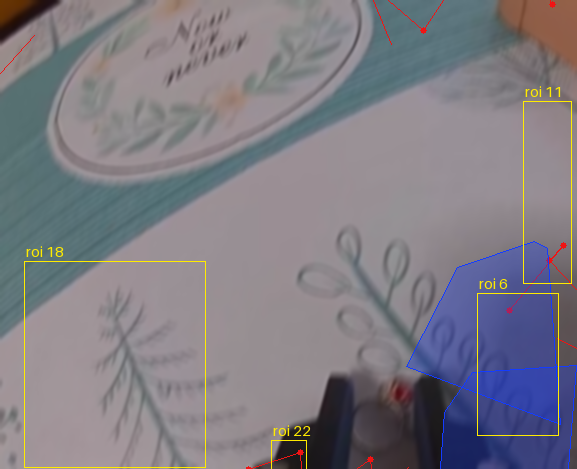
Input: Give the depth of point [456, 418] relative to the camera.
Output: about 116 mm
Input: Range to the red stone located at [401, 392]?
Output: about 124 mm
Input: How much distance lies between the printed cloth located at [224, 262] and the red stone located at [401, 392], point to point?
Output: about 78 mm
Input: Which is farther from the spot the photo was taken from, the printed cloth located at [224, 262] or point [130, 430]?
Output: the printed cloth located at [224, 262]
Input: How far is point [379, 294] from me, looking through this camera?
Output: about 143 mm
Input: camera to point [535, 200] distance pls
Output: about 148 mm
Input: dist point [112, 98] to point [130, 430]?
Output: about 183 mm
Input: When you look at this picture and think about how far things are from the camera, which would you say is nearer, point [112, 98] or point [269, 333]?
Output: point [269, 333]
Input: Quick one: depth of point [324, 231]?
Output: about 160 mm
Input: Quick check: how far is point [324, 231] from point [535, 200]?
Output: about 81 mm
